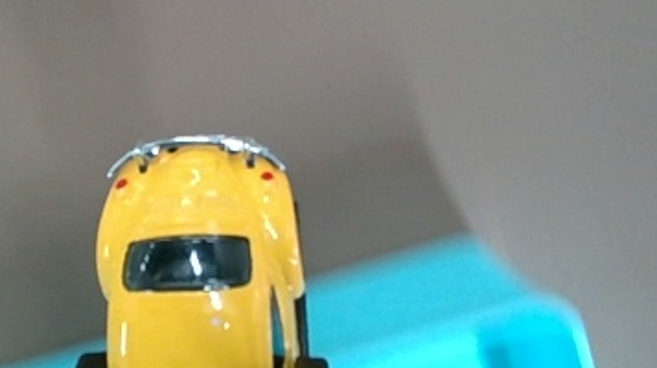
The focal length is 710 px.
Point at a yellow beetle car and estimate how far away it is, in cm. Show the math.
Position in the image: (199, 232)
Edge pixels: (110, 362), (305, 352)
Size in the image = √((305 - 110)² + (362 - 352)²) = 195 px
True size ≈ 4.4 cm
Depth = focal length × true size / size in the image = 710 × 4.4 / 195 = 16.0 cm
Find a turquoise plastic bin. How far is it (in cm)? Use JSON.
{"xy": [464, 365], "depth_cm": 35.6}
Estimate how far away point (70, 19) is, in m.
0.328
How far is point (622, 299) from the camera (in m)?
0.346
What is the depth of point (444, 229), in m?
0.342
